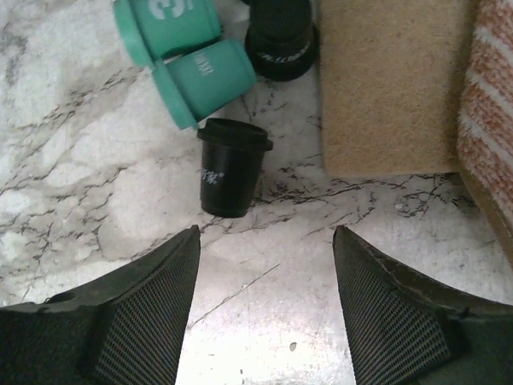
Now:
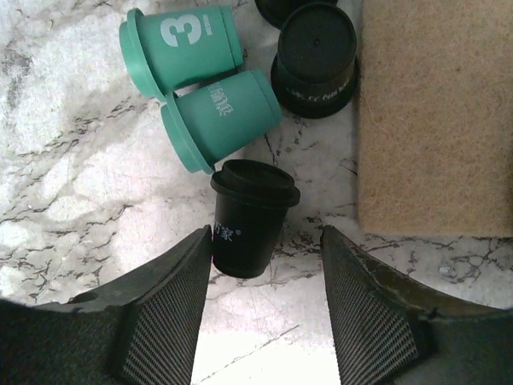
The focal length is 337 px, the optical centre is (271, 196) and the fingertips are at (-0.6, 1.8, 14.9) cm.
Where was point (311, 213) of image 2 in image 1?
[285, 165]
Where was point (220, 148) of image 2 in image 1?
[205, 107]
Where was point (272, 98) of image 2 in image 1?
[247, 60]
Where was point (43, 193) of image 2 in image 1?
[43, 161]
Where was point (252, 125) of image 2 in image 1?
[230, 84]
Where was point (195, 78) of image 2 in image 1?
[180, 47]
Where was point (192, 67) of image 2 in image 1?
[177, 38]
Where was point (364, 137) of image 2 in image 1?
[326, 94]
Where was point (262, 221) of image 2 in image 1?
[243, 164]
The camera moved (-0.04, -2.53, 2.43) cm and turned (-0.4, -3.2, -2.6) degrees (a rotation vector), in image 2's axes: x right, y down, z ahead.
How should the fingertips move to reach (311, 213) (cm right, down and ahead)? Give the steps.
Same point in image 1: (285, 165)
Lens distortion: small
Without the rotation = (285, 165) rotated by (0.4, 3.2, 2.6) degrees = (305, 164)
Parallax in y = 164 - 213 = -49 px
Pixels from centre = 164 - 196 = -32 px
Depth = (focal length · move down - pixels from centre · move ahead) / parallax = (337 · (-2.53) - (-32) · 2.43) / (-49) = (-852.61 - (-77.76)) / (-49) = -774.85 / (-49) = 15.8 cm
Right of the camera = (x - centre x) · depth / focal length = (311 - 271) · 15.8 / 337 = 1.9 cm
Down from the camera = (y - centre y) · depth / focal length = (213 - 196) · 15.8 / 337 = 0.8 cm
Offset = (right, down, depth) - fingertips = (1.9, 0.8, 15.8) - (-0.6, 1.8, 14.9) = (2.5, -1.0, 0.9) cm
If I closed now, would that point be between the fingertips? maybe
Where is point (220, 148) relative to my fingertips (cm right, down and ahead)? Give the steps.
Same point in image 1: (205, 107)
Lens distortion: small
Without the rotation = (205, 107) rotated by (0.4, 3.2, 2.6) degrees = (228, 103)
Parallax in y = 103 - 148 = -45 px
Pixels from centre = 103 - 196 = -93 px
Depth = (focal length · move down - pixels from centre · move ahead) / parallax = (337 · (-2.53) - (-93) · 2.43) / (-45) = (-852.61 - (-225.99)) / (-45) = -626.62 / (-45) = 13.9 cm
Right of the camera = (x - centre x) · depth / focal length = (220 - 271) · 13.9 / 337 = -2.1 cm
Down from the camera = (y - centre y) · depth / focal length = (148 - 196) · 13.9 / 337 = -2.0 cm
Offset = (right, down, depth) - fingertips = (-2.1, -2.0, 13.9) - (-0.6, 1.8, 14.9) = (-1.5, -3.8, -1.0) cm
If I closed now, would that point be between the fingertips? no
